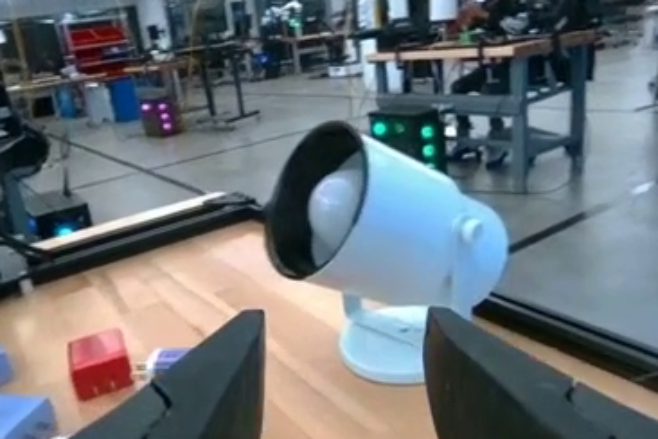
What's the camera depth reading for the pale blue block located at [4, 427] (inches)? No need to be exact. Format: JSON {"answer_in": 15}
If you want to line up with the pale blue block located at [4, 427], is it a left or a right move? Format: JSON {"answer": "left"}
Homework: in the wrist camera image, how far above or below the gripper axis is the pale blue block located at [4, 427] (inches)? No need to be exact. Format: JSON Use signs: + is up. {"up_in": -8}
